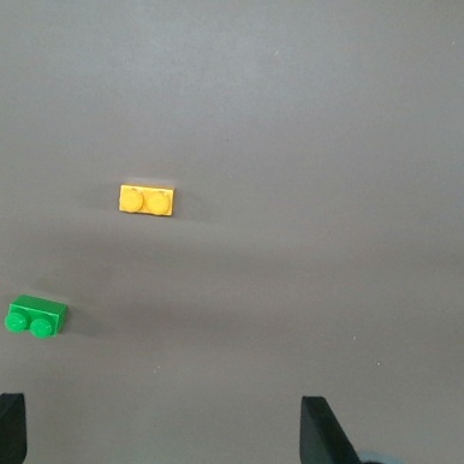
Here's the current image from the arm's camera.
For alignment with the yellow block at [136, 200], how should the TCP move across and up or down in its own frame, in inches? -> left: 2.3 in, up: 2.5 in
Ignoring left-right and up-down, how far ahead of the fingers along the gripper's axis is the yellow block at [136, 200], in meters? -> about 0.383 m
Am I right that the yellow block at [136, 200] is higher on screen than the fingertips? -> yes
